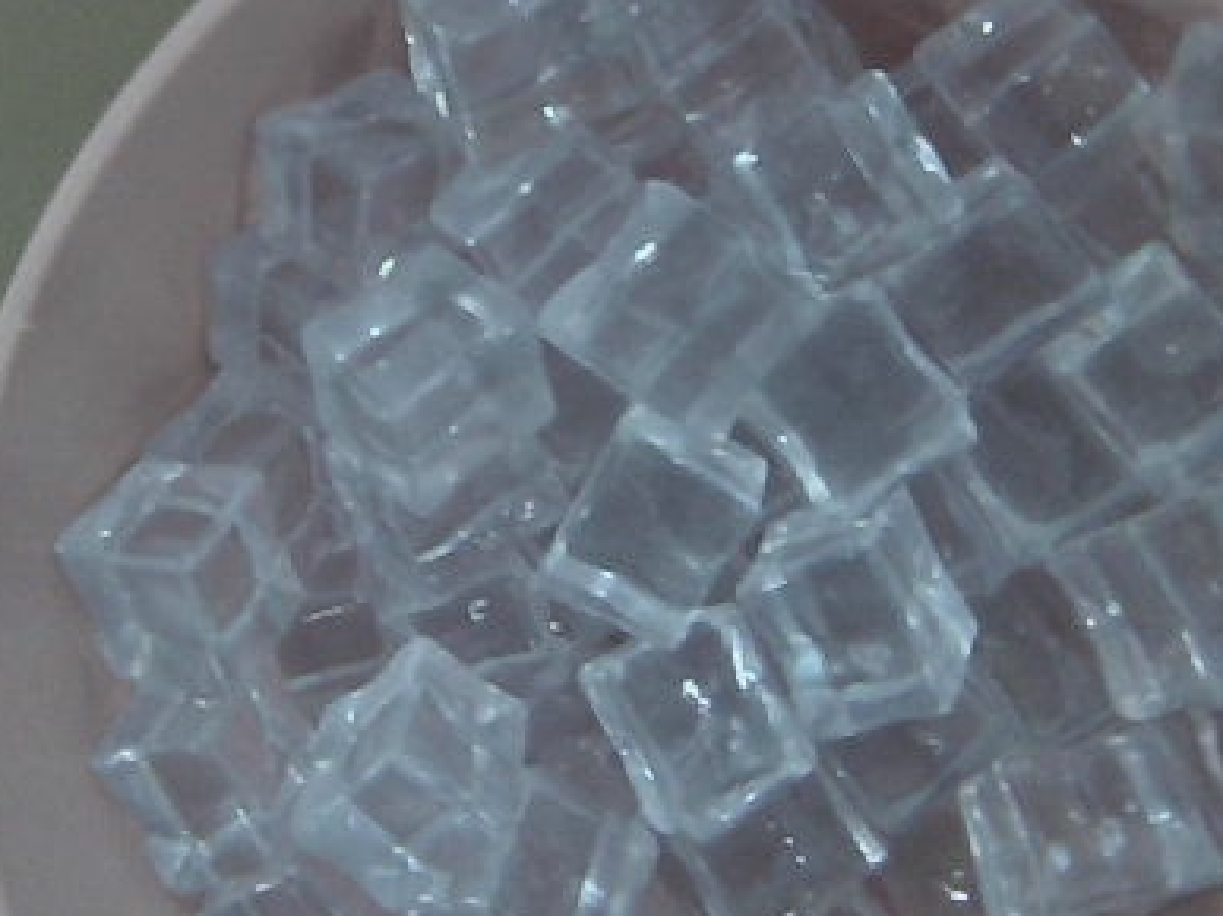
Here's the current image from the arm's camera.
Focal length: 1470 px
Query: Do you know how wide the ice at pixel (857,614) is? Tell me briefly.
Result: 2.4 cm or so.
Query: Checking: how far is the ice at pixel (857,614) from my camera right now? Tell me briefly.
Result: Maybe 18.9 cm.
